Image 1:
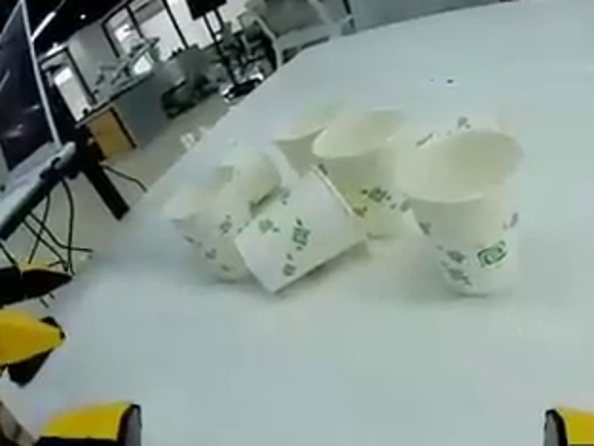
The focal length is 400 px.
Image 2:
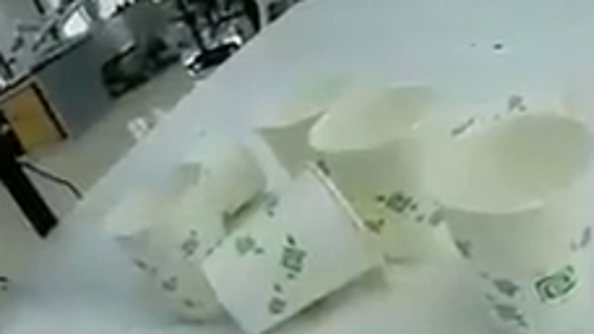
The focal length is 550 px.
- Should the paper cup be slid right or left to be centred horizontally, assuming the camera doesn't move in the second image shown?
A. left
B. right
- A. left
